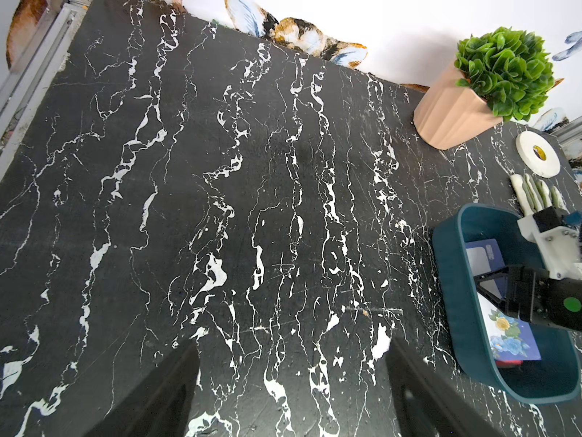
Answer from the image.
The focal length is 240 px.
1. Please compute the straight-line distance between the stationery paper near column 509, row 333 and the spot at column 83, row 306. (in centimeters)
About 55.7 centimeters.
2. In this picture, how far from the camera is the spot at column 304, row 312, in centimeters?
About 30.6 centimeters.
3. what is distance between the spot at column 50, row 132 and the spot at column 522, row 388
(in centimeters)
About 67.2 centimeters.
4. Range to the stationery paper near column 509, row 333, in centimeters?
About 36.6 centimeters.
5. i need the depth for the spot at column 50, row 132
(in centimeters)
About 29.3 centimeters.
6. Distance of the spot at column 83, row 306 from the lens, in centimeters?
About 25.0 centimeters.
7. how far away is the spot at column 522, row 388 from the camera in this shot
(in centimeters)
About 32.4 centimeters.
